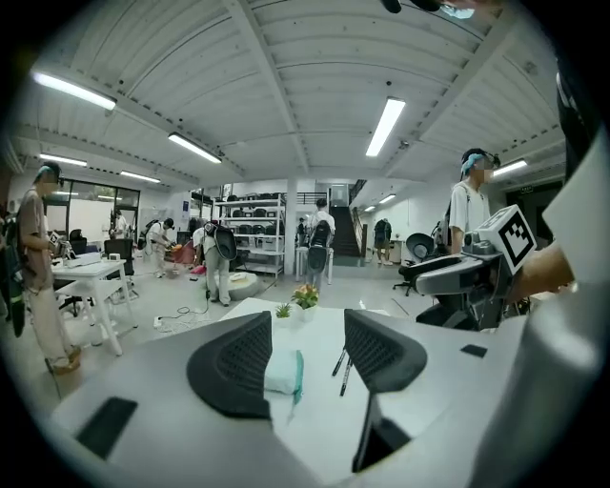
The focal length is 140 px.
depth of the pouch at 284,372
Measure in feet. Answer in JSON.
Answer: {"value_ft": 1.0}
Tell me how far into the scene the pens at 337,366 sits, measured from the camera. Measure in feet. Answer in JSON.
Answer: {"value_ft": 1.0}
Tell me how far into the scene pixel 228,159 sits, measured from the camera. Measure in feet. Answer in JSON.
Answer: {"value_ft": 9.6}
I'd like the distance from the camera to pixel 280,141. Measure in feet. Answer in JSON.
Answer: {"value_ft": 7.8}
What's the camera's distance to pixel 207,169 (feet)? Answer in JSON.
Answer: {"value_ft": 10.5}
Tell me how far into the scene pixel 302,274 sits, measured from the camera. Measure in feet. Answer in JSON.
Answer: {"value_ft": 10.9}
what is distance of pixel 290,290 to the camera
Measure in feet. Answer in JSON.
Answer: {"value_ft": 8.7}
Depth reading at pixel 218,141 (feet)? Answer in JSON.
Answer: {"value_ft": 7.2}
